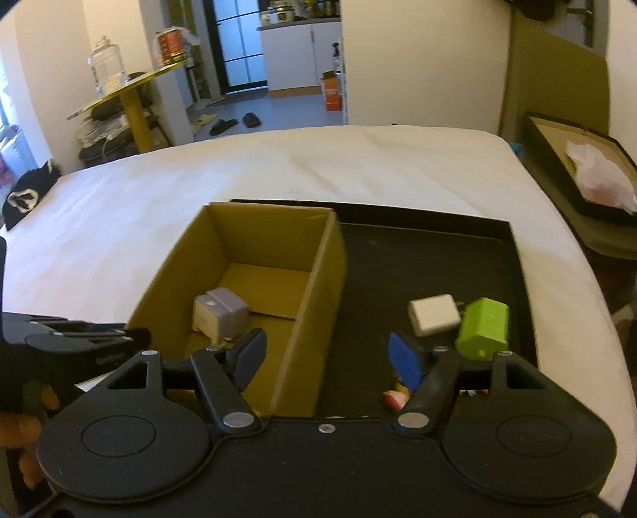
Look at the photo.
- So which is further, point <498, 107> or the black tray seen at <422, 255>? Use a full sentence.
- Ranking point <498, 107> and the black tray seen at <422, 255> by depth, the farther comes out as point <498, 107>.
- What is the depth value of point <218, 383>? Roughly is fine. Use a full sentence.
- Point <218, 383> lies at roughly 0.07 meters from the camera.
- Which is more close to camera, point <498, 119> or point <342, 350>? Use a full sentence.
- In this photo, of point <498, 119> and point <342, 350>, the one closer to the camera is point <342, 350>.
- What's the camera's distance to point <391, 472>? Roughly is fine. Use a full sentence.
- Relative to the camera, point <391, 472> sits at a depth of 0.04 meters.
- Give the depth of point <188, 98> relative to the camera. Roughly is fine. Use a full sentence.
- From where the picture was taken, point <188, 98> is about 2.50 meters away.
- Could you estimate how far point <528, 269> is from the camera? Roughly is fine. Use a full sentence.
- The scene depth at point <528, 269> is 0.33 meters.
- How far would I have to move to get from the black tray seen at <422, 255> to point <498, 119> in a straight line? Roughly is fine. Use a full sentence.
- The real-world distance between the black tray seen at <422, 255> and point <498, 119> is approximately 1.58 meters.
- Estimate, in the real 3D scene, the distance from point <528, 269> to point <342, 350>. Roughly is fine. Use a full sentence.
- The estimated distance from point <342, 350> to point <528, 269> is 0.27 meters.
